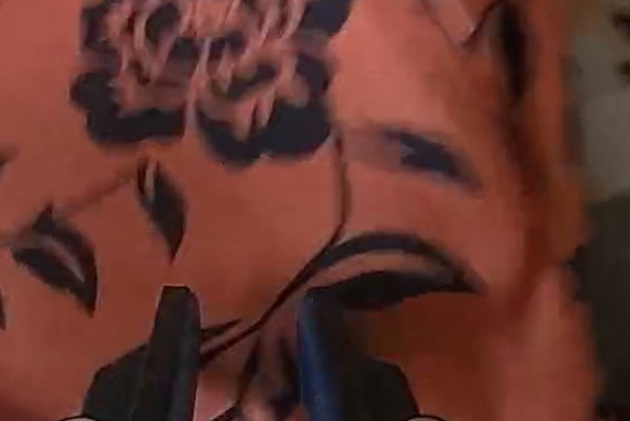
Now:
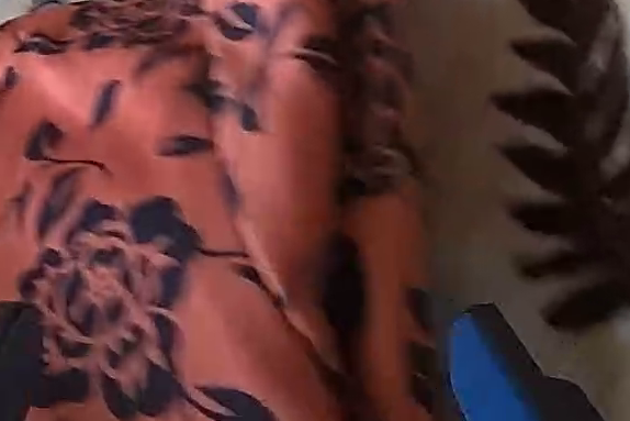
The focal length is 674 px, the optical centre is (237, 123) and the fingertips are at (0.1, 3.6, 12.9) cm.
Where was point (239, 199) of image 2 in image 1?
out of view
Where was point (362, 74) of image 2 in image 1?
out of view
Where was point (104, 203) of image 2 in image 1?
out of view
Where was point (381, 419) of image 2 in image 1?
[547, 177]
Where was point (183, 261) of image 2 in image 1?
out of view
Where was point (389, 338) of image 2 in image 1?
[551, 97]
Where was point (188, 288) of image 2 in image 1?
[342, 21]
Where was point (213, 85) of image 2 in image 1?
out of view
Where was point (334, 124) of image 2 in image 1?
out of view
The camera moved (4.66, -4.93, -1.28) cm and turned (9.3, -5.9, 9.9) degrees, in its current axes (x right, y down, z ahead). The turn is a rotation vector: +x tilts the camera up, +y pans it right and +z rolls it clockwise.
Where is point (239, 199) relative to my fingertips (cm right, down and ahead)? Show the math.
Match in image 1: out of view, so can't triangulate
Depth ≈ 16.7 cm
Right of the camera = (x − centre x) × depth ÷ focal length = (239 − 237) × 16.7 ÷ 674 = 0.0 cm
Down from the camera = (y − centre y) × depth ÷ focal length = (199 − 123) × 16.7 ÷ 674 = 1.9 cm
Offset = (right, down, depth) − fingertips = (0.0, 1.9, 16.7) − (0.1, 3.6, 12.9) = (-0.1, -1.7, 3.8) cm
Between the fingers? no
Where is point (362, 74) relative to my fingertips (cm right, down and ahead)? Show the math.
Match in image 1: out of view, so can't triangulate
Depth ≈ 18.6 cm
Right of the camera = (x − centre x) × depth ÷ focal length = (362 − 237) × 18.6 ÷ 674 = 3.4 cm
Down from the camera = (y − centre y) × depth ÷ focal length = (74 − 123) × 18.6 ÷ 674 = -1.4 cm
Offset = (right, down, depth) − fingertips = (3.4, -1.4, 18.6) − (0.1, 3.6, 12.9) = (3.3, -5.0, 5.7) cm
Between the fingers? no
